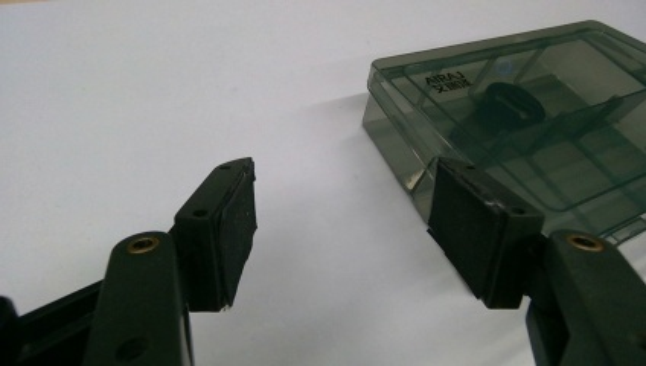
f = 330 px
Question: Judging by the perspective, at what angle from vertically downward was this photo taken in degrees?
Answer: approx. 34°

